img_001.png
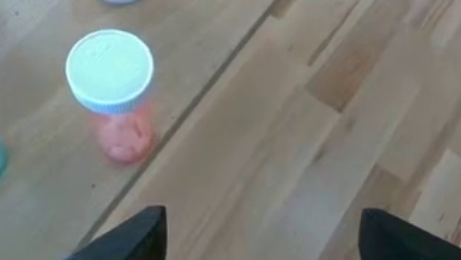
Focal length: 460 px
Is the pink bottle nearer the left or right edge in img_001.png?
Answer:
left
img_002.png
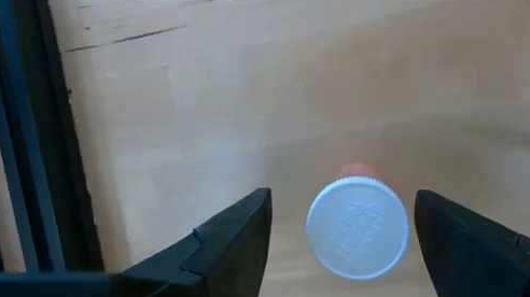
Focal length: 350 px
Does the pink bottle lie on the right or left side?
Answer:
right
